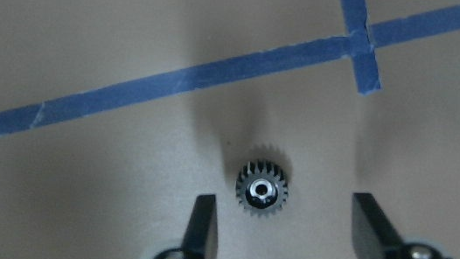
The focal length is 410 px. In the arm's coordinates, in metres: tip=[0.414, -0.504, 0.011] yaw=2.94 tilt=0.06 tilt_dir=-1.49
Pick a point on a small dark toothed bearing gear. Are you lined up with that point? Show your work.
Small dark toothed bearing gear: pixel (262, 191)
Where the gripper would land: (281, 202)
Offset right in the image ~ -0.008 m
Offset up in the image ~ 0.004 m
Image right, in the arm's axes = (cos(yaw), sin(yaw)) = (cos(2.94), sin(2.94)) = (-0.980, 0.200)
Image up, in the arm's axes = (-sin(yaw), cos(yaw)) = (-0.200, -0.980)
Move = offset right * image right + offset up * image up = -0.008 * (-0.980, 0.200) + 0.004 * (-0.200, -0.980) = (0.007, -0.006) m
New position = tip + move = (0.414, -0.504) + (0.007, -0.006) = (0.421, -0.510) m
Distance to move = sqrt(0.007**2 + (-0.006)**2) = 0.009 m
Lined up (within 0.02 m)? 0.009 < 0.02, so yes
